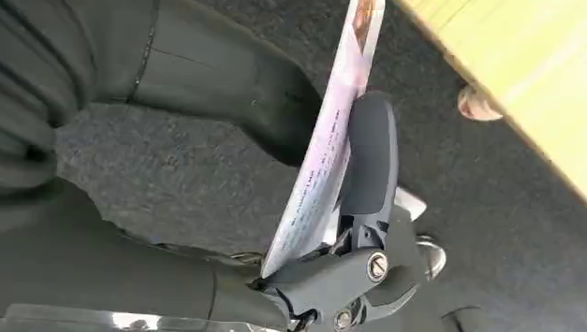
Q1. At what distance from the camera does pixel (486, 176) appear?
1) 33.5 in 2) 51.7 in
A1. 2

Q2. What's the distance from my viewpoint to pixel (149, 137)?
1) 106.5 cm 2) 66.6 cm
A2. 1

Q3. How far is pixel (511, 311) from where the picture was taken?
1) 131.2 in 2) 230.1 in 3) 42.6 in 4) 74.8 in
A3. 4

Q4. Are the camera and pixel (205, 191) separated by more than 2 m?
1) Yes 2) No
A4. 2

